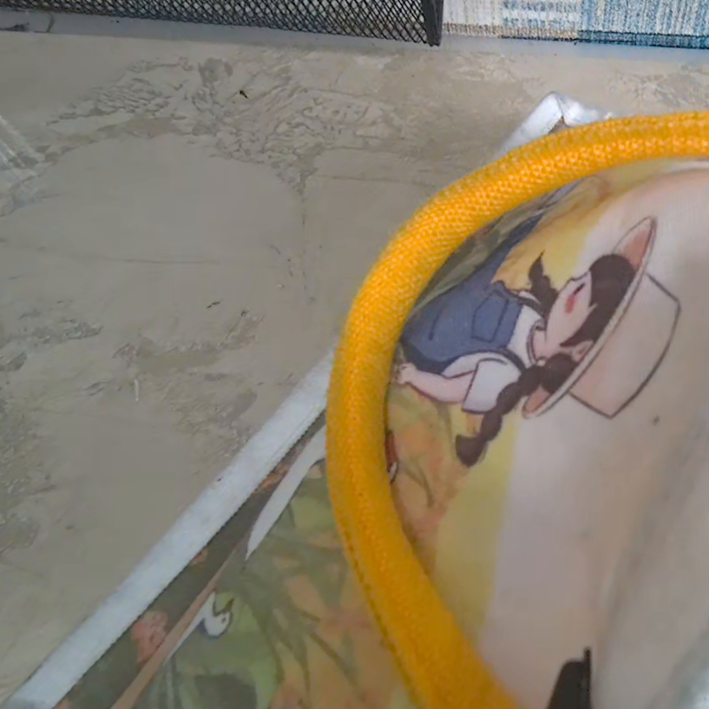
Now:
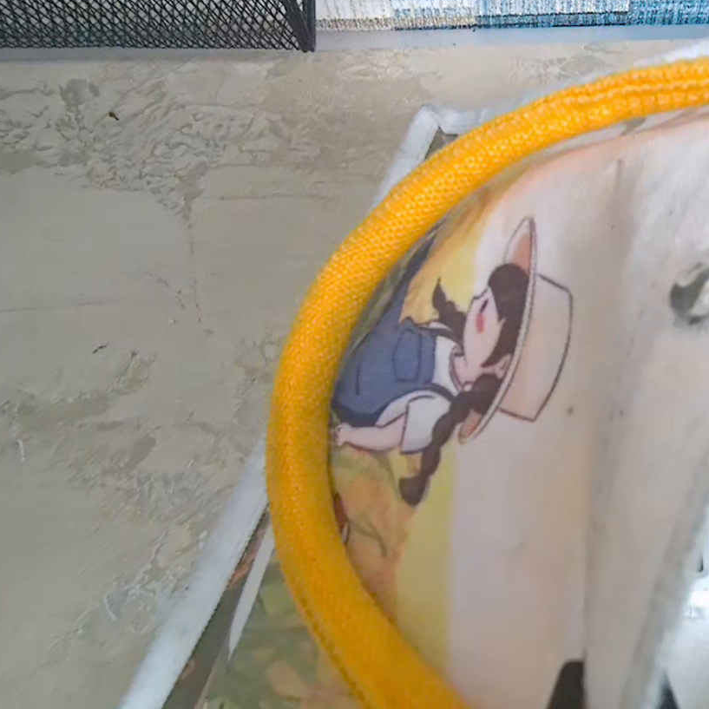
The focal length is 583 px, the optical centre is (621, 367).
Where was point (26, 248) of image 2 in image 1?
[156, 206]
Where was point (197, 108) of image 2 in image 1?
[318, 93]
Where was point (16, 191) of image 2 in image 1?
[152, 153]
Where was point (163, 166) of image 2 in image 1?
[283, 143]
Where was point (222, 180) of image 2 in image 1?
[335, 160]
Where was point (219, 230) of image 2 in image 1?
[329, 206]
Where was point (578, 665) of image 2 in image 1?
on the gripper
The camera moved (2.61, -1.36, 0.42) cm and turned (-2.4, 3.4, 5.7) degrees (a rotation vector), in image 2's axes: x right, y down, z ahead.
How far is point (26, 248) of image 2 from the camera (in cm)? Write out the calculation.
Match in image 1: (156, 206)
Lens distortion: small, but non-square pixels can throw off triangulation
Depth by eye ≈ 33.9 cm
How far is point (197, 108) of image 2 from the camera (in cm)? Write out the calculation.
Match in image 1: (318, 93)
Lens distortion: small, but non-square pixels can throw off triangulation
Depth by eye ≈ 39.6 cm
